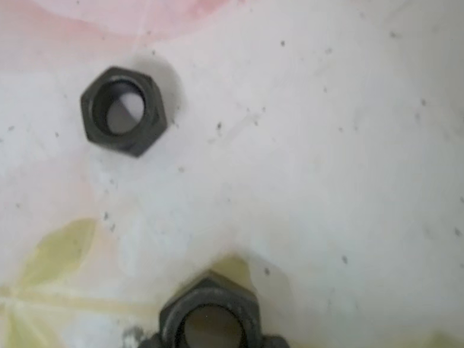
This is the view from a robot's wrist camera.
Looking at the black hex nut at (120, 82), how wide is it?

2.5 cm

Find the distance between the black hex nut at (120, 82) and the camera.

11.2 cm

